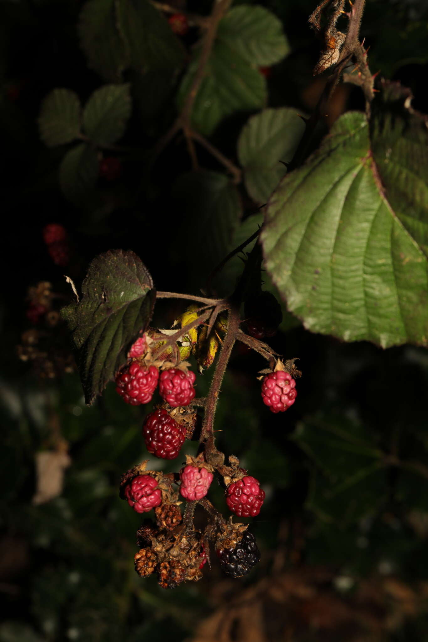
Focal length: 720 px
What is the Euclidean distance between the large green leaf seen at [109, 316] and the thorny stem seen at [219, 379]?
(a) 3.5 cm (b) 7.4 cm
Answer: a
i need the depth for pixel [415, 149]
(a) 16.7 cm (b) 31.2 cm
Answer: a
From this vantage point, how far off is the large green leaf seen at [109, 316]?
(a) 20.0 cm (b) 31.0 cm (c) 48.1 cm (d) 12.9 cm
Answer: a
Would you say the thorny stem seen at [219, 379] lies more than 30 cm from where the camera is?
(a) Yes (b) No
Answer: b
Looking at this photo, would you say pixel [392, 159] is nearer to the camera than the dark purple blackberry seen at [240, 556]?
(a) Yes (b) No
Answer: a
